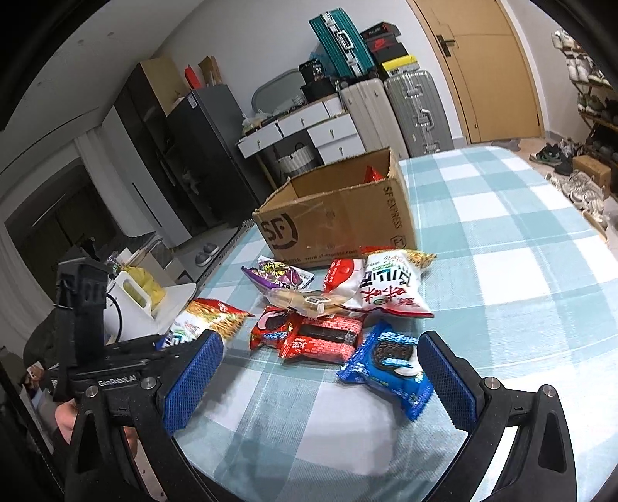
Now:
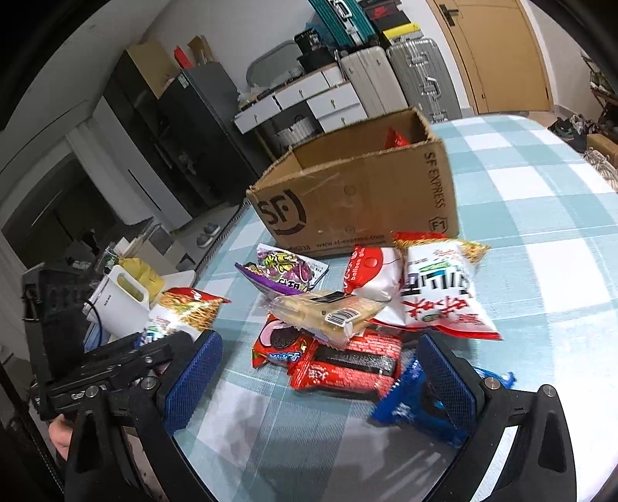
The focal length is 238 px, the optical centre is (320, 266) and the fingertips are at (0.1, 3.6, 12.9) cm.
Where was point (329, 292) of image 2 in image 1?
[312, 290]
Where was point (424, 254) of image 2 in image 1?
[378, 259]
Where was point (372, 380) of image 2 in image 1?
[338, 348]
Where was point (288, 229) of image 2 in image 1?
[283, 244]
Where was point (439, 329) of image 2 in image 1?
[388, 312]
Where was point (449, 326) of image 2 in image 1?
[393, 308]
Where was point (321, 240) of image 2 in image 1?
[309, 254]
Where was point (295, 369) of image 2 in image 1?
[282, 344]
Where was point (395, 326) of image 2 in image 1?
[355, 309]
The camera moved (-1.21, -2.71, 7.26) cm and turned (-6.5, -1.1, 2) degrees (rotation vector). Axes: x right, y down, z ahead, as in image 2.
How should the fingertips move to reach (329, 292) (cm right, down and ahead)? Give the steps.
Match in image 1: (312, 290)
Lens distortion: small
Corrected for the turn = (312, 290) rotated by (6.5, 1.1, -2) degrees = (317, 263)
Parallax in y = 263 - 292 = -29 px
Pixels from centre = 263 - 266 = -3 px
Depth = (focal length * move down - pixels from centre * move ahead) / parallax = (238 * (-2.71) - (-3) * 7.26) / (-29) = (-644.98 - (-21.78)) / (-29) = -623.2 / (-29) = 21.5 cm
Right of the camera = (x - centre x) * depth / focal length = (329 - 320) * 21.5 / 238 = 0.8 cm
Down from the camera = (y - centre y) * depth / focal length = (292 - 266) * 21.5 / 238 = 2.3 cm
Offset = (right, down, depth) - fingertips = (0.8, 2.3, 21.5) - (0.1, 3.6, 12.9) = (0.7, -1.3, 8.6) cm
Between the fingers? no
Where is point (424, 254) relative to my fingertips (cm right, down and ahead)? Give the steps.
Match in image 1: (378, 259)
Lens distortion: too large to triangulate
Estimated depth: about 15.6 cm
Right of the camera: about 7.4 cm
Down from the camera: about -0.8 cm
Offset = (right, down, depth) - fingertips = (7.4, -0.8, 15.6) - (0.1, 3.6, 12.9) = (7.3, -4.4, 2.7) cm
Between the fingers? no
